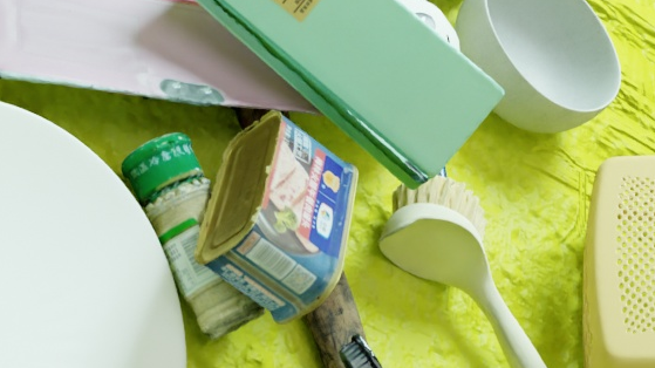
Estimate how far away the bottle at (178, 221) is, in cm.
58.4
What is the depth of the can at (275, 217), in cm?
56.8
